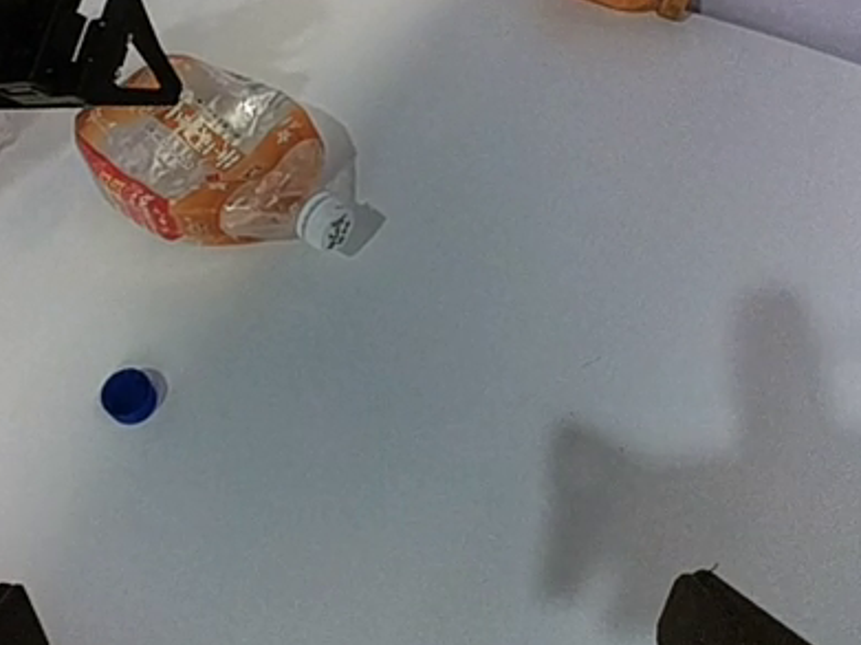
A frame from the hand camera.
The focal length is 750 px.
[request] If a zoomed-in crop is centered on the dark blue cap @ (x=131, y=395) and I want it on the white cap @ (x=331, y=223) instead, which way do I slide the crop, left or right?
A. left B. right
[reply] B
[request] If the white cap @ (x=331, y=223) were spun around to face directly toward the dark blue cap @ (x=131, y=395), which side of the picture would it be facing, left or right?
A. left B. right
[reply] A
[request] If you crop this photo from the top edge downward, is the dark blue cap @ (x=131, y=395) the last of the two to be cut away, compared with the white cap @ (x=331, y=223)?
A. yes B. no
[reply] A
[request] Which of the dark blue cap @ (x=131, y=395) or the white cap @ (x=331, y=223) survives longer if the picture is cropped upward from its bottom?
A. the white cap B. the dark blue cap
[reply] A
